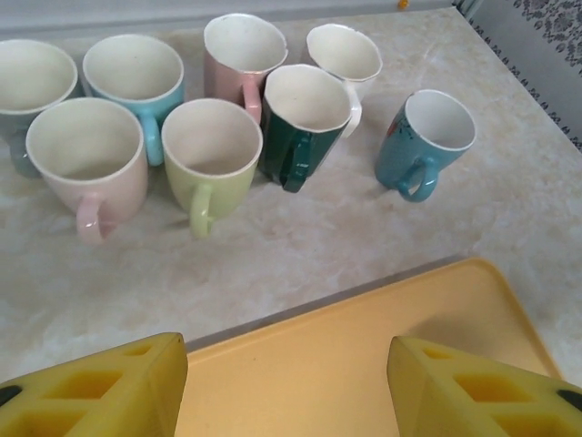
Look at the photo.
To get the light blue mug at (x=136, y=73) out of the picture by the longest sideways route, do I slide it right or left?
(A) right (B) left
A
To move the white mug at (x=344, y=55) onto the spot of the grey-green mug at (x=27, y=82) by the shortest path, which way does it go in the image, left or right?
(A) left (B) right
A
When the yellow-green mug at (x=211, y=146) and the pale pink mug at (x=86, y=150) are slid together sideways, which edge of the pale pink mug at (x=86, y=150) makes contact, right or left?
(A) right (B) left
A
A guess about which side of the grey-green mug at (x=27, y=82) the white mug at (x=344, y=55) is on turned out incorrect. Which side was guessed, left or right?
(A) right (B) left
B
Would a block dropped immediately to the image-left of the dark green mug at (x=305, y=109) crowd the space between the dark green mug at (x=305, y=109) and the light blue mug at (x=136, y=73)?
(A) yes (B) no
A
